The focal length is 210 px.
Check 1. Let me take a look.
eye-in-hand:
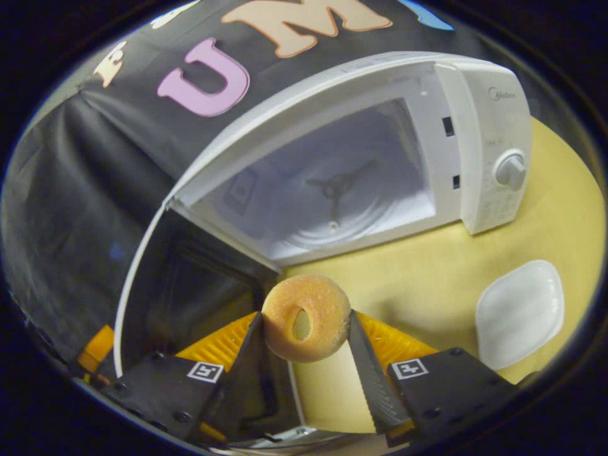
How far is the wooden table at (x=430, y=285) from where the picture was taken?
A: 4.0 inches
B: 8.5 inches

B

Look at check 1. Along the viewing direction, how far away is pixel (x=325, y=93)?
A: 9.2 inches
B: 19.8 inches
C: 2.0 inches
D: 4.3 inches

D

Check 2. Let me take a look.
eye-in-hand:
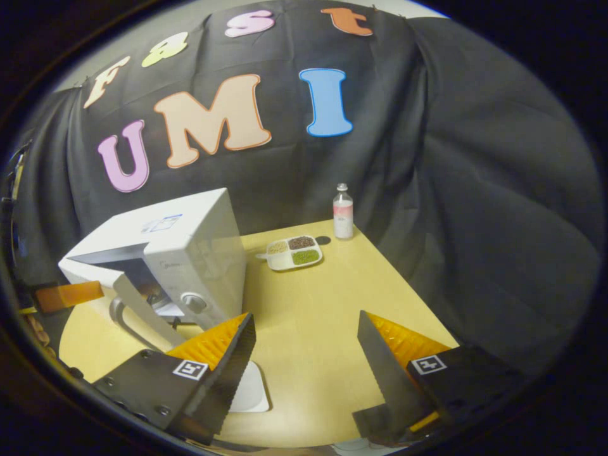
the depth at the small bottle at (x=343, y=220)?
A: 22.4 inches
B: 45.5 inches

A

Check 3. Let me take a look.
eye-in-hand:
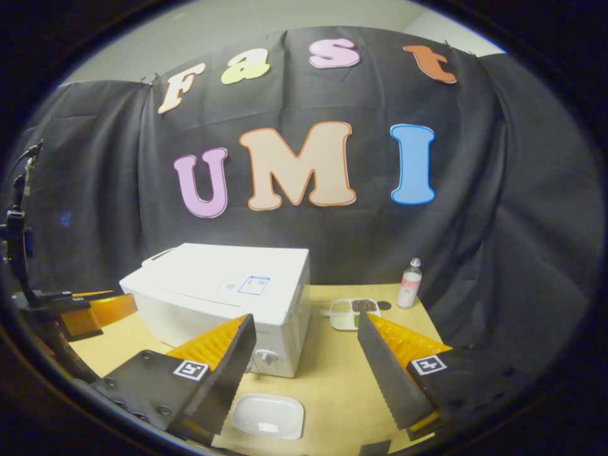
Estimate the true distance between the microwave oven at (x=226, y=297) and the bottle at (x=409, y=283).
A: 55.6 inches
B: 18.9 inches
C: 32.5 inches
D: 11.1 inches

B

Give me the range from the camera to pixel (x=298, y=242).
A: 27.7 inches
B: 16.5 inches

A

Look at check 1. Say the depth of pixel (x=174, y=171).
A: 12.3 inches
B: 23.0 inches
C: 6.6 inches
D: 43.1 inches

B

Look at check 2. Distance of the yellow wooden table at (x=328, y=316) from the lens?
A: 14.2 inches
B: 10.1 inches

A

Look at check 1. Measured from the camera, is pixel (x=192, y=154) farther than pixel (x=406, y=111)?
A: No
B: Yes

B

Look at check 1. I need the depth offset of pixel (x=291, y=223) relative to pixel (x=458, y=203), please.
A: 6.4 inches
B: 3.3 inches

A

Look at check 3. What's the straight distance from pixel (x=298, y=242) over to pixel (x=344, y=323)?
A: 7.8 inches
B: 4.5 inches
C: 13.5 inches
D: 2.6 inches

C

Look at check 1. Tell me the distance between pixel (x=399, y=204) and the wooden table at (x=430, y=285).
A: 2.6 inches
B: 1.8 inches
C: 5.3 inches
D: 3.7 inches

C

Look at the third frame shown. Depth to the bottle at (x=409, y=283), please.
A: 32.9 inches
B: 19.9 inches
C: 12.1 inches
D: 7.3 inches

B

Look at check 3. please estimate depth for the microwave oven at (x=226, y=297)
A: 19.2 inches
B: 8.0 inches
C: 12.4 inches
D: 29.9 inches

C

